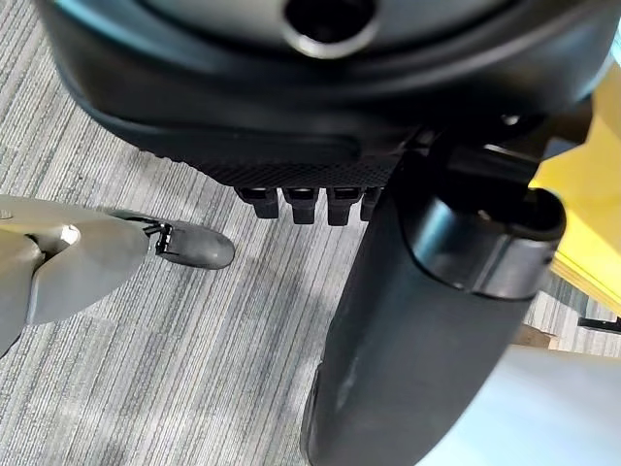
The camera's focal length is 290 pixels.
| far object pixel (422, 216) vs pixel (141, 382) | Pixel (141, 382). |
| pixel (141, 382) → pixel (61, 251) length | 40.0 cm. |
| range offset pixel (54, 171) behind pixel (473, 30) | 40.3 cm. |
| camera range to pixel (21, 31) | 43.1 cm. |
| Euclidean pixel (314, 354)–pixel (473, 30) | 61.1 cm. |
